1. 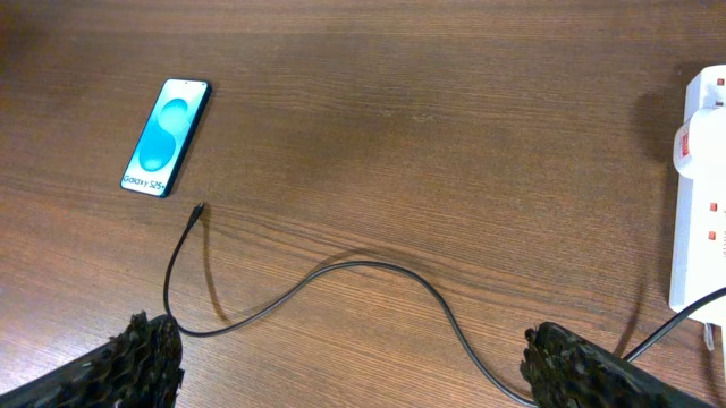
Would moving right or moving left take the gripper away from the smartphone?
right

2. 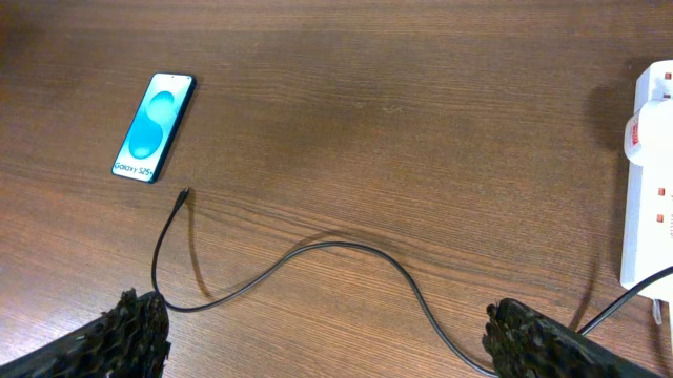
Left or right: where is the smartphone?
left

